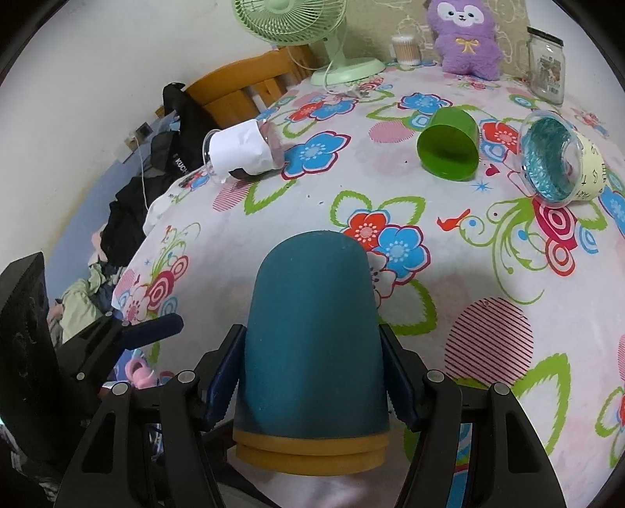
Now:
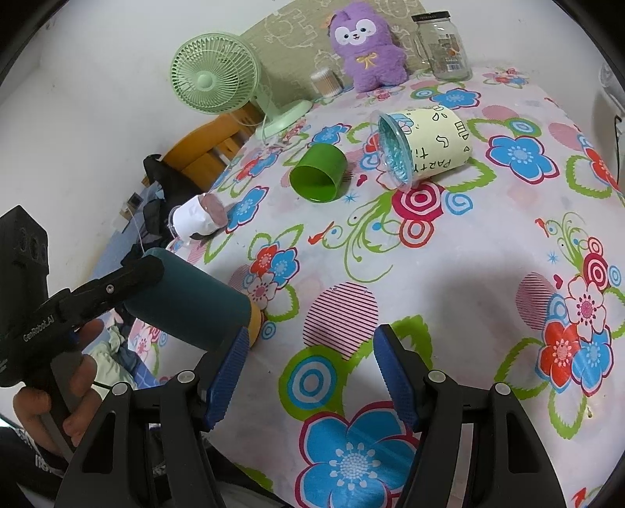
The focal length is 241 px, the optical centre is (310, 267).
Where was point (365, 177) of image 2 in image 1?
[496, 169]
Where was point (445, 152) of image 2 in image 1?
[593, 187]
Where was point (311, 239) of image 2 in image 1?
[441, 223]
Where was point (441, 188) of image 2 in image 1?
[575, 218]
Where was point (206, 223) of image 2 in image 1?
[260, 158]
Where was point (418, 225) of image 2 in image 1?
[562, 250]
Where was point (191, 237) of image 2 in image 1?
[232, 172]
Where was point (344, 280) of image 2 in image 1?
[496, 294]
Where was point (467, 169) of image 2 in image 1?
[586, 205]
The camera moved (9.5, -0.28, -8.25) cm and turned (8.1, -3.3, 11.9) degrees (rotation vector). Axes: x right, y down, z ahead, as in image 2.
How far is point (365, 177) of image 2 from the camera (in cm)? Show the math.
In image 1: (496, 169)
Lens distortion: too large to triangulate
Depth by eye ≈ 24.2 cm
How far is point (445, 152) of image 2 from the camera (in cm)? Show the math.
In image 1: (593, 187)
Lens distortion: too large to triangulate
Depth by eye ≈ 15.3 cm
